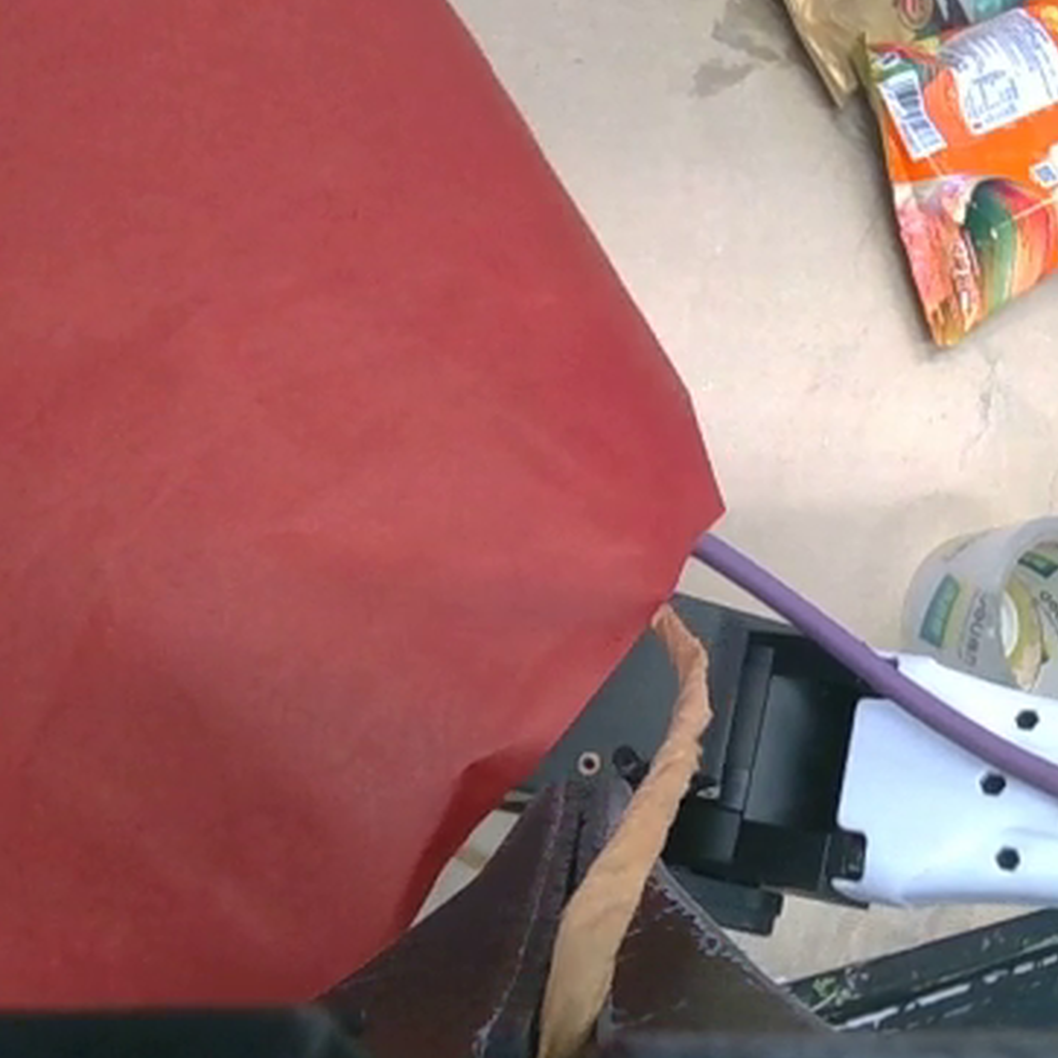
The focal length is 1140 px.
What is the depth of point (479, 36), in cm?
42.2
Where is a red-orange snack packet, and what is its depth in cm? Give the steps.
Pixel: (1012, 164)
Edge pixels: (964, 32), (1043, 276)
Size in pixels = sqrt((1043 - 964)^2 + (276 - 32)^2) = 256 px
True size ≈ 11.6 cm
Depth = focal length * true size / size in pixels = 1140 * 11.6 / 256 = 51.7 cm
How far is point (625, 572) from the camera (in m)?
0.18
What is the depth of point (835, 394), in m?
0.49
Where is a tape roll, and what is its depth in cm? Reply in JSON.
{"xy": [1030, 613], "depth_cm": 51.8}
